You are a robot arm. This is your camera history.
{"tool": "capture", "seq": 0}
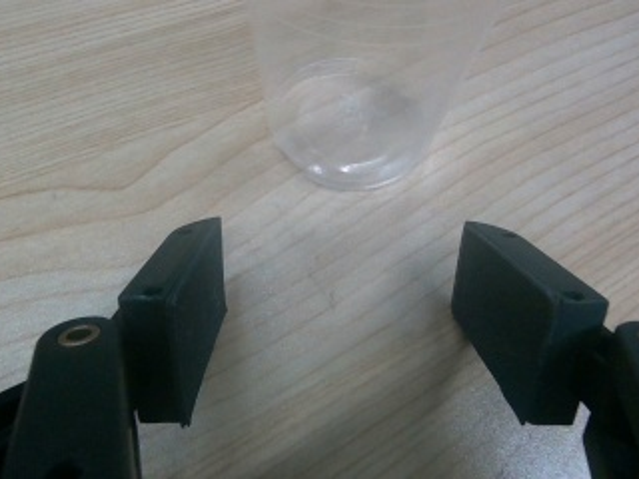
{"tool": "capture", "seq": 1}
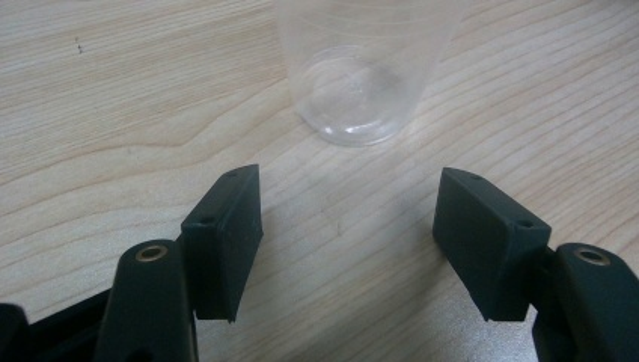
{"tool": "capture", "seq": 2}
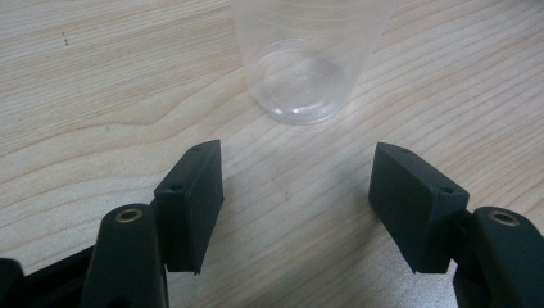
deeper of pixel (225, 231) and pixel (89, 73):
Pixel (89, 73)
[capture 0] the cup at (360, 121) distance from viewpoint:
10.6 cm
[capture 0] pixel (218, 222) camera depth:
9.2 cm
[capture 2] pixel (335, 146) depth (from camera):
12.0 cm
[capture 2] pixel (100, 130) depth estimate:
12.1 cm
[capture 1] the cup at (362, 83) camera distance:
10.0 cm
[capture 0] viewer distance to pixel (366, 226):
12.0 cm
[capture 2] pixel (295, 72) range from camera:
10.1 cm
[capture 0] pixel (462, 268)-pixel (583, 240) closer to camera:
Pixel (462, 268)
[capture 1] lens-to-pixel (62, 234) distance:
10.7 cm
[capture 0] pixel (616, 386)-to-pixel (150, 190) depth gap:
6.0 cm
